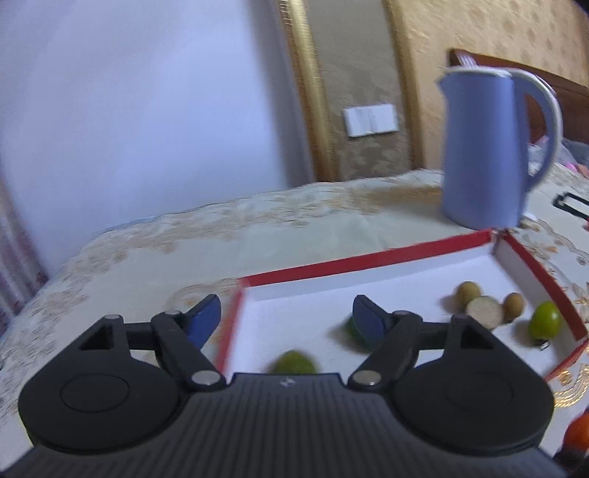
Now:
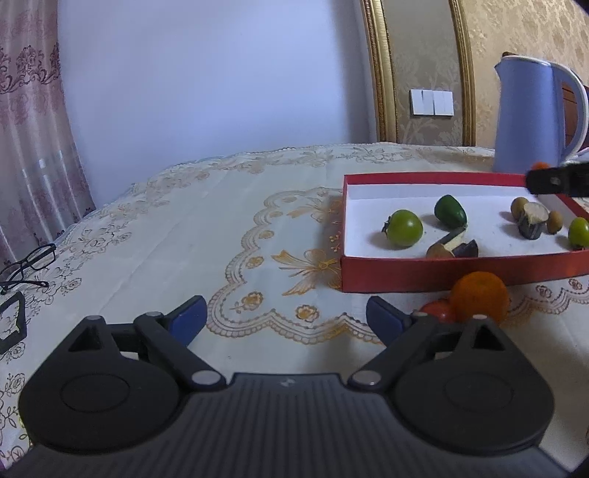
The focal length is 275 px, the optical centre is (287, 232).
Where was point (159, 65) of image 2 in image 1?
[79, 120]
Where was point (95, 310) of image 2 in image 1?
hidden
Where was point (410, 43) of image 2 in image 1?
[340, 57]
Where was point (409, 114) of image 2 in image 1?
[346, 137]
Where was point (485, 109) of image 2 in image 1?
[433, 114]
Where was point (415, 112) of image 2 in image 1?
[352, 134]
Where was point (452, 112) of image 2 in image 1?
[394, 127]
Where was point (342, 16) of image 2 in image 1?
[263, 37]
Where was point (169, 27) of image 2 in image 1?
[85, 76]
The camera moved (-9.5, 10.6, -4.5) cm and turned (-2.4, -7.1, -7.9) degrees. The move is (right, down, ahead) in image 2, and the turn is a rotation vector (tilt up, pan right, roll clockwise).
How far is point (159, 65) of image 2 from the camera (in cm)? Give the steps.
Match in image 1: (79, 120)
Lens distortion: too large to triangulate
Depth by eye ≈ 79.1 cm
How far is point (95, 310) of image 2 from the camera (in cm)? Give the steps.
Match in image 1: hidden, so can't triangulate
Depth by eye ≈ 21.6 cm
